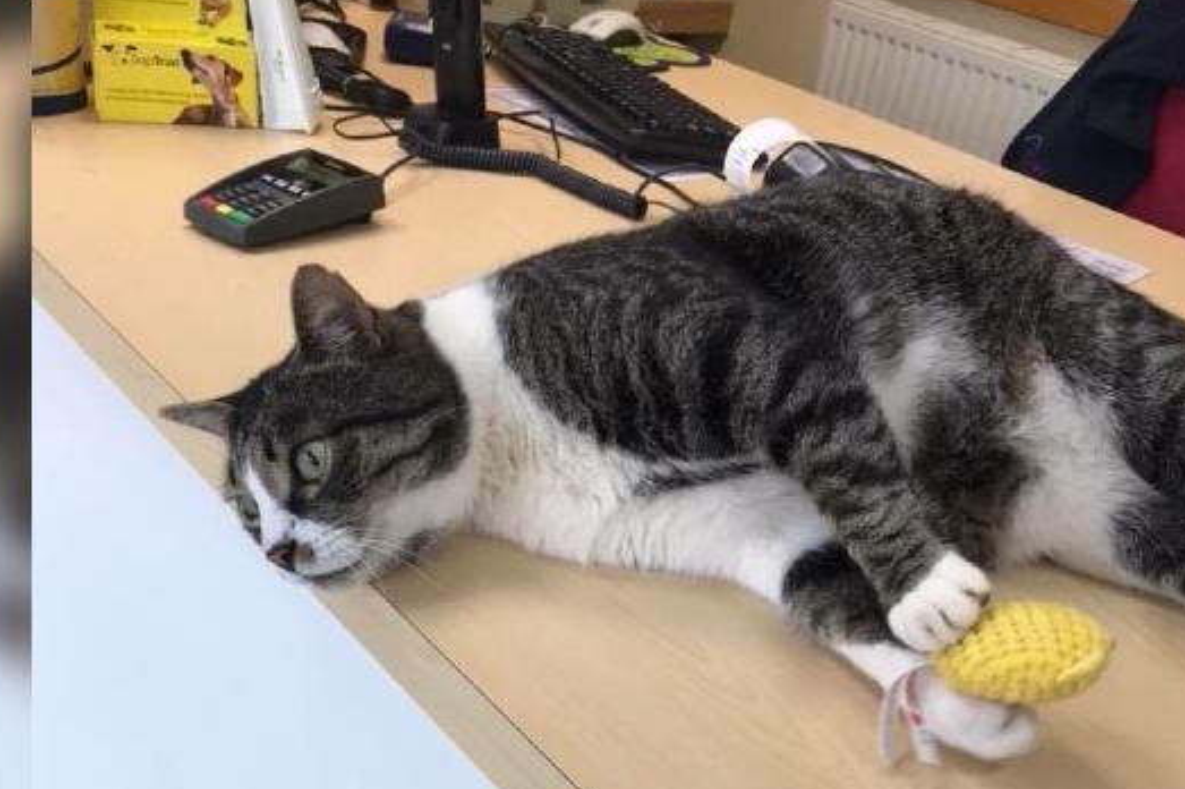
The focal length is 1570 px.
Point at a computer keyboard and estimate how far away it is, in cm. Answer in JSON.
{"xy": [612, 98], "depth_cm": 141.0}
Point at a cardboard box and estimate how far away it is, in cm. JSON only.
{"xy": [173, 75], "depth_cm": 125.5}
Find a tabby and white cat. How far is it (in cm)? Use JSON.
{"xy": [755, 420], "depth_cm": 86.8}
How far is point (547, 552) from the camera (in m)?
0.852
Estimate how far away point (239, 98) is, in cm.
128.2
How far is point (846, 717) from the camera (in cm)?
74.7
